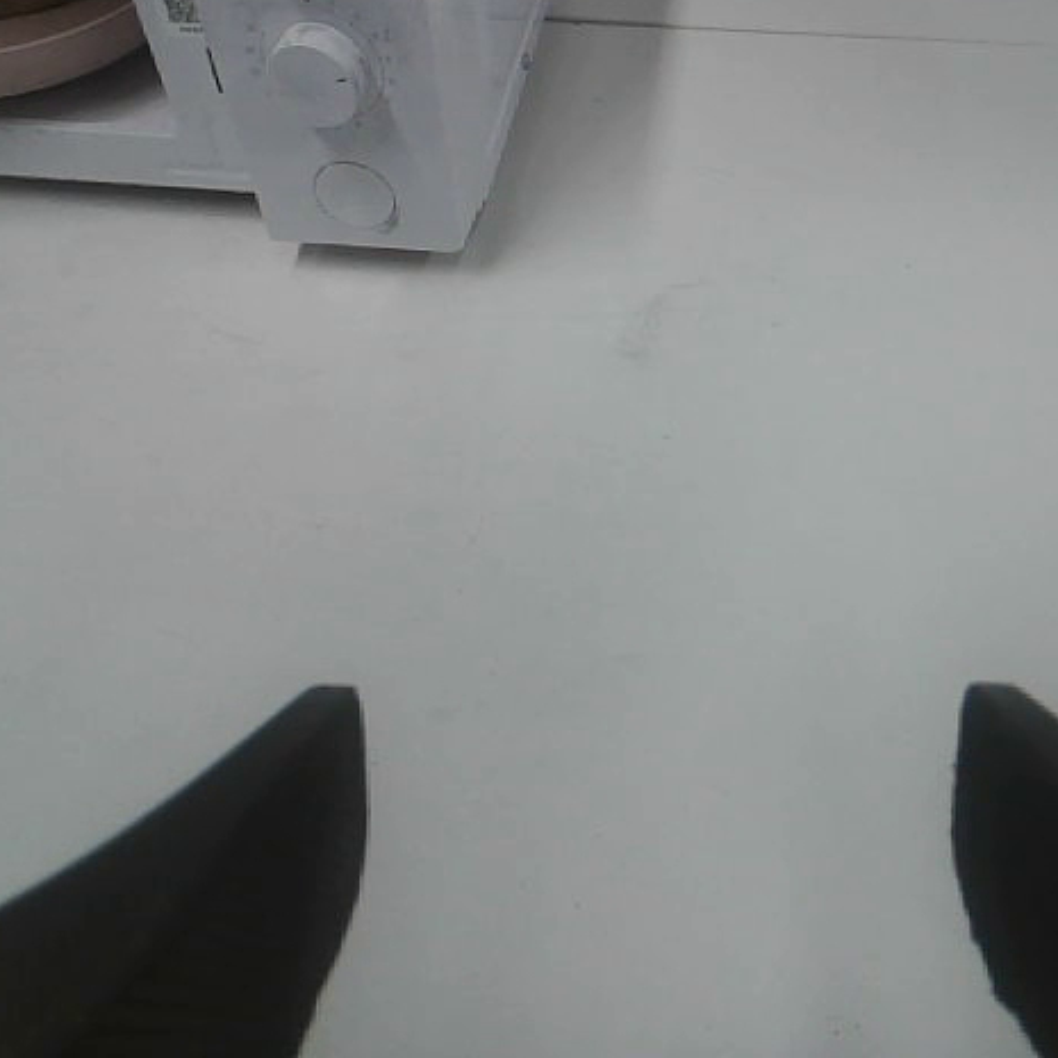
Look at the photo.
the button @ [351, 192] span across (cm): 3.6
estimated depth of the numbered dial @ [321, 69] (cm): 44.0
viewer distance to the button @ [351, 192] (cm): 50.2
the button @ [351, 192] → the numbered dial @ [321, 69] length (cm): 7.0
